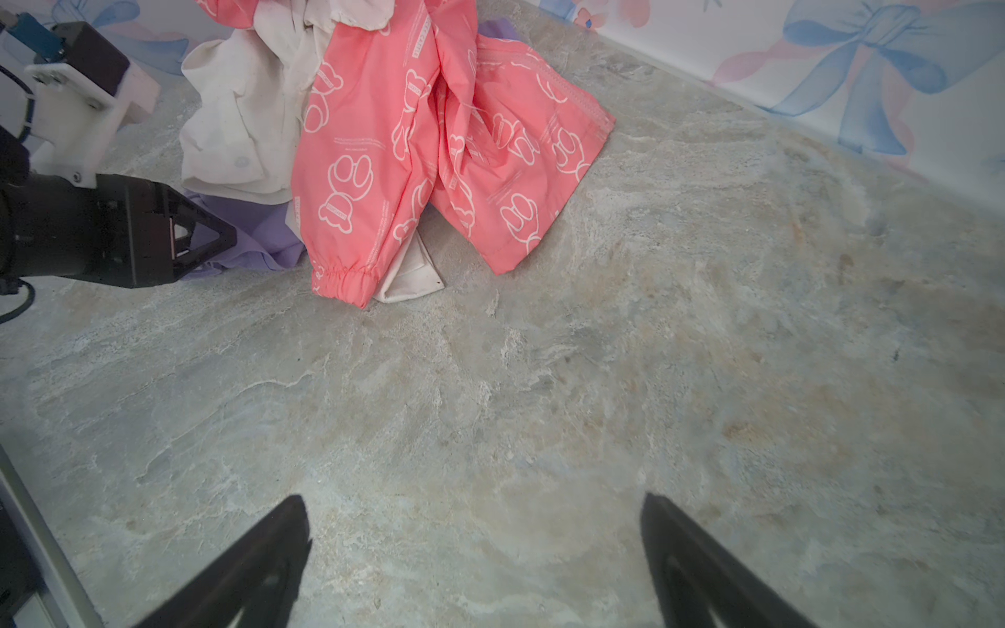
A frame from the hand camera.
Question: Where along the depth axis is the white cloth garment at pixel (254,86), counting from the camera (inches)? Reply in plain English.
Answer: It's roughly 13.9 in from the lens.

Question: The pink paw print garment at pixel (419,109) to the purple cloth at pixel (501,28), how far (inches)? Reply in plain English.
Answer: Around 7.6 in, point to point.

